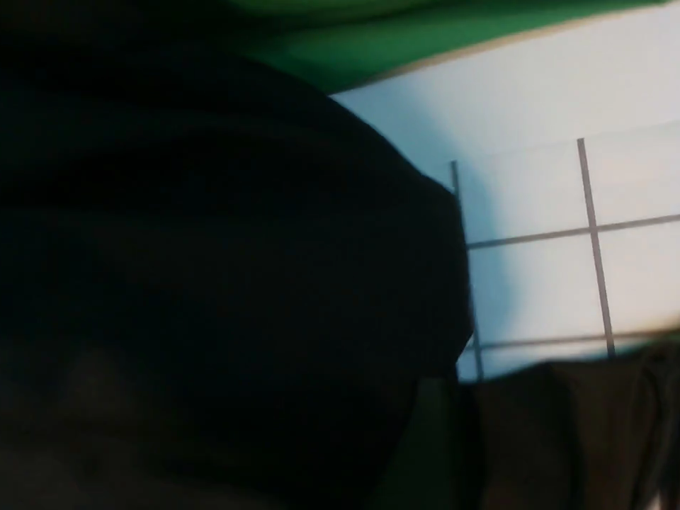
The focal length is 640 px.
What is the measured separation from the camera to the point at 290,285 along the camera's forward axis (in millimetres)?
176

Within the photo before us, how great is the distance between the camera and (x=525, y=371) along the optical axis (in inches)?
8.47

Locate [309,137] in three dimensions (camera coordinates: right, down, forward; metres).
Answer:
(-0.009, -0.035, 0.191)

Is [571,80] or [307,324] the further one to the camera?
[571,80]

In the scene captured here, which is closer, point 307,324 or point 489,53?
point 307,324

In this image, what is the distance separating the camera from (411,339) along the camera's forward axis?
193mm

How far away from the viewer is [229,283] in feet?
0.554

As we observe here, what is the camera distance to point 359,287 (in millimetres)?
185

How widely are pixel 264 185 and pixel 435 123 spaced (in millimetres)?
80

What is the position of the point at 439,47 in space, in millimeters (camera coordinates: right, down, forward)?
(37, -77, 235)

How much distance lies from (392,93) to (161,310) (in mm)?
128

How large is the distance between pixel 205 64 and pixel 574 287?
0.140 metres

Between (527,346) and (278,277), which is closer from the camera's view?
(278,277)

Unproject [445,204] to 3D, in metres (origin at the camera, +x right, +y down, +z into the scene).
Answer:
(0.035, -0.017, 0.212)

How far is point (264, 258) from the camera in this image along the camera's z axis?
6.83 inches

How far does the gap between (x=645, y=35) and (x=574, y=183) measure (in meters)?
0.053

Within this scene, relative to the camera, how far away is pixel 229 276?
0.169 m

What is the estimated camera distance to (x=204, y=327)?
16.4cm

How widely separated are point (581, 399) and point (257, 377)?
0.108 metres

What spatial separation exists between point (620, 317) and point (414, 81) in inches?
4.41

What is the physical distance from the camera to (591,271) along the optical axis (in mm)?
211
